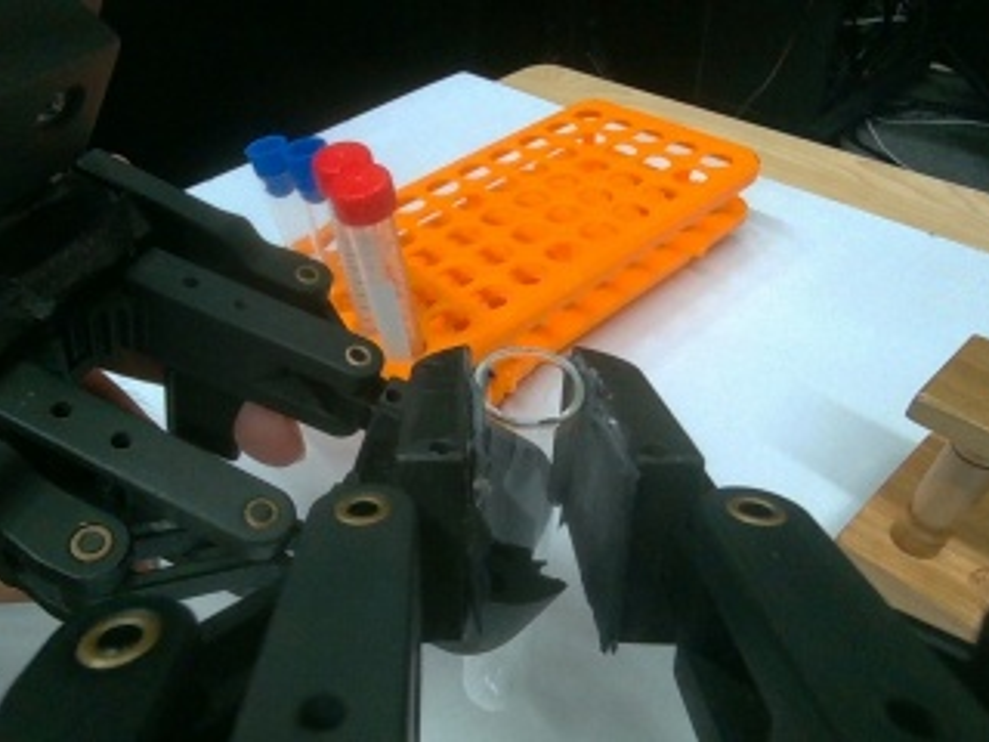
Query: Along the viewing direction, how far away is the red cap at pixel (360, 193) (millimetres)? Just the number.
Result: 209
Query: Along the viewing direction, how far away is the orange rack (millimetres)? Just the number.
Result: 330
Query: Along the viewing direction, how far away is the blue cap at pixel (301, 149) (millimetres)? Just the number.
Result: 246
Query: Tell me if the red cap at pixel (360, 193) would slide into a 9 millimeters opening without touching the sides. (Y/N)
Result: N
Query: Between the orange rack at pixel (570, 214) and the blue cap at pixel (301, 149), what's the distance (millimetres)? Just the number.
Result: 141
